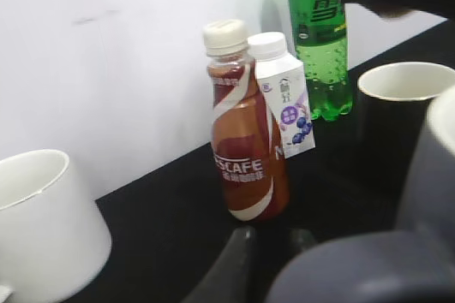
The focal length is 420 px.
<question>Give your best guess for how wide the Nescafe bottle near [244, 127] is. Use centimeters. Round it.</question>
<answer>5</answer>
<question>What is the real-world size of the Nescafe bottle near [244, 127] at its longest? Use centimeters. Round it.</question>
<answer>16</answer>
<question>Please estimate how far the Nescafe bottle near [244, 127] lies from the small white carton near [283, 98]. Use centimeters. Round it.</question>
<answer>11</answer>
